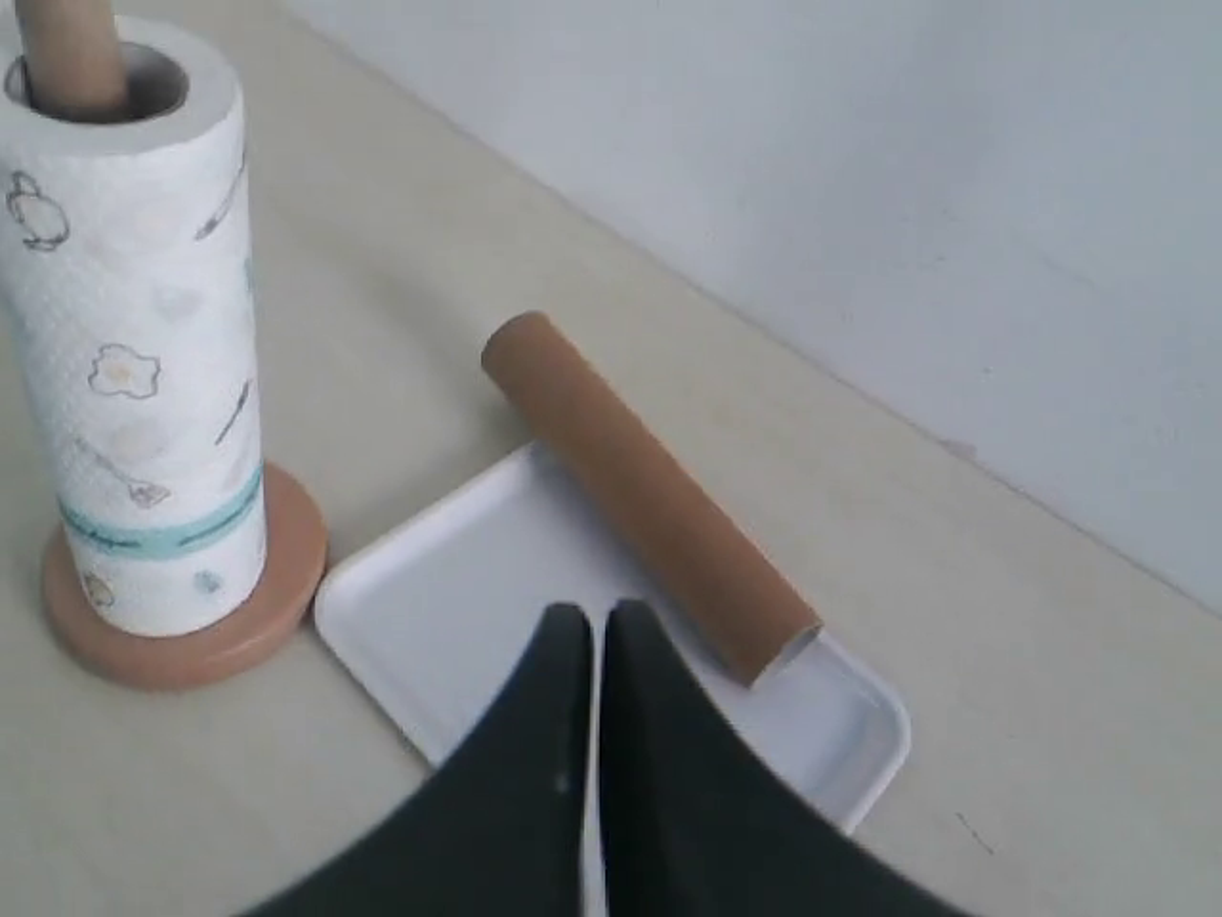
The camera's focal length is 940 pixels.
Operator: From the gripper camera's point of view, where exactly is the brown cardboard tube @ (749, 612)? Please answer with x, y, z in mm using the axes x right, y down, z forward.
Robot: (70, 95, 467)
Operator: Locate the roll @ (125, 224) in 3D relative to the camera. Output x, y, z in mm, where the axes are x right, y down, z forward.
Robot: (-141, -57, 277)
